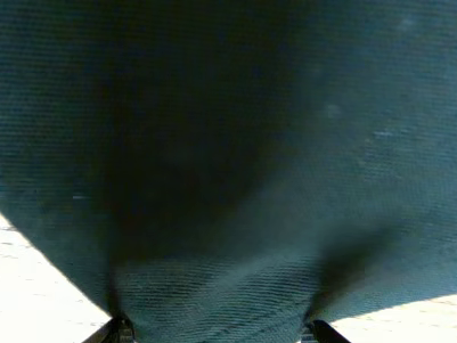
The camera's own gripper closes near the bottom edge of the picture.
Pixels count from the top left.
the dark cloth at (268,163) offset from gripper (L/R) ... Right by 0.4 inches.
